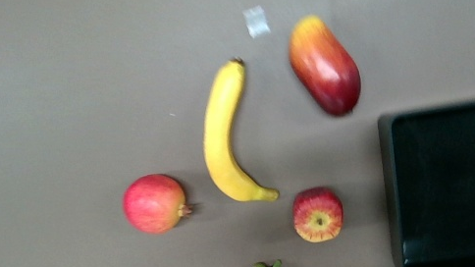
If a scanner bar swept this photo starting at its right side, which would it pass over sooner, the oblong red-and-yellow fruit at 322,63 or the banana?
The oblong red-and-yellow fruit

With a dark bar growing down from the image's top, would the apple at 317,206 stay uncovered longer than the oblong red-and-yellow fruit at 322,63?
Yes

If this photo were rotated a full 360 degrees, would the oblong red-and-yellow fruit at 322,63 end up to the left or right of the banana?
Right

To push the apple off the farther of the photo's left and right edges, which side of it do I poke, right or left?
Right

